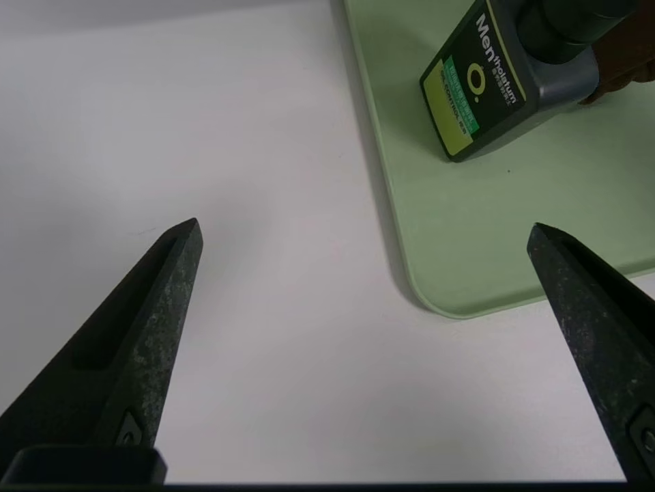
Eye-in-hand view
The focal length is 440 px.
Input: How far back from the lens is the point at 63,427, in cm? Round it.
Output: 6cm
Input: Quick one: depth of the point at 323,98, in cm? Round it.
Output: 29cm
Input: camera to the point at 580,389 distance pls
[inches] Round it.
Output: 11in
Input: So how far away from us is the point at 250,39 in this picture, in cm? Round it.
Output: 28cm
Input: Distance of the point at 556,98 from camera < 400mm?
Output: Yes
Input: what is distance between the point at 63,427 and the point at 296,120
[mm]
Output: 244mm
